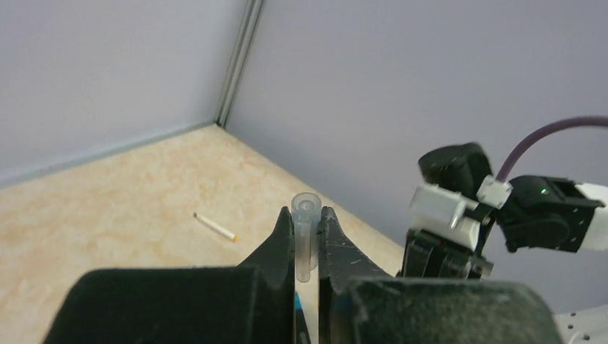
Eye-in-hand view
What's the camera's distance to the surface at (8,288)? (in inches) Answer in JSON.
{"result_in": 14.5}

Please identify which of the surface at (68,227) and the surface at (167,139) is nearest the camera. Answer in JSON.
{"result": "surface at (68,227)"}

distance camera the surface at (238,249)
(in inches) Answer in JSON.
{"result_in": 21.3}

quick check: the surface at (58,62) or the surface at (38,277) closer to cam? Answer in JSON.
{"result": "surface at (38,277)"}

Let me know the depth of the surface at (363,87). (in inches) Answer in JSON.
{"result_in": 28.4}

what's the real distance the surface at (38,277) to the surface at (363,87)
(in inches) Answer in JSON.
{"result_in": 25.6}

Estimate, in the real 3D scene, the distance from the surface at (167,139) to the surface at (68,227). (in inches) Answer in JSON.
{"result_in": 12.1}

